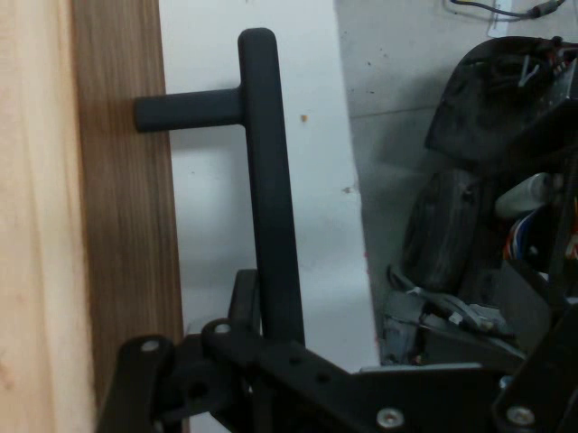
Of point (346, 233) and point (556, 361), point (556, 361) is higher.
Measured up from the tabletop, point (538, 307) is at 9.7 cm.
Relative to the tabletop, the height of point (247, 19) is 0.0 cm.
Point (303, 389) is 15.2 cm above the tabletop.
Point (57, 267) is 14.0 cm above the tabletop.
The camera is 25.9 cm above the tabletop.
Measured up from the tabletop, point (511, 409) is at 16.0 cm.
